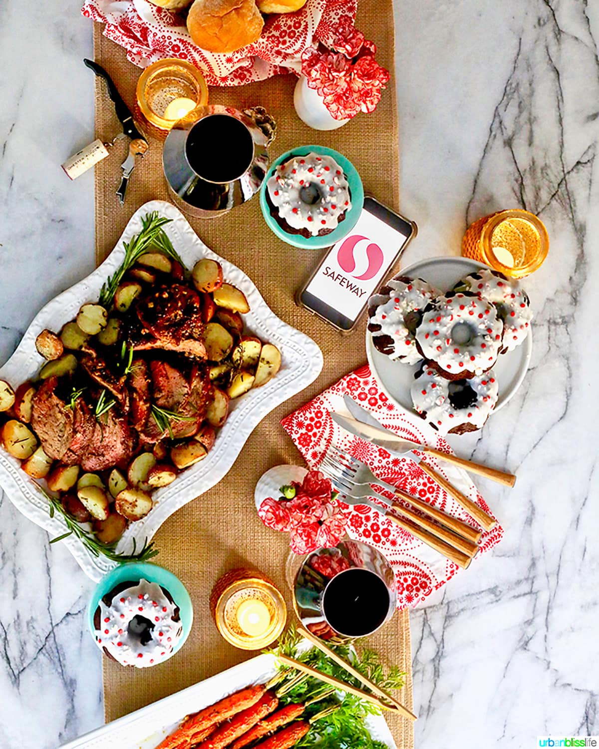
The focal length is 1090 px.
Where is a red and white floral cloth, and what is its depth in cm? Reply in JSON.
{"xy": [395, 473], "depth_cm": 136.7}
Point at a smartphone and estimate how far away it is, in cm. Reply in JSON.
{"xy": [356, 266], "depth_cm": 134.7}
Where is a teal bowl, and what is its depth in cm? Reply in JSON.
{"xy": [150, 577], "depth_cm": 129.1}
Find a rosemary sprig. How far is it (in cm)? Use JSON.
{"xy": [92, 539], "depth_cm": 131.2}
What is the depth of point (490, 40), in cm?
138.5
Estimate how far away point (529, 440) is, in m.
1.411
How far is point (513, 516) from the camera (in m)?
1.415
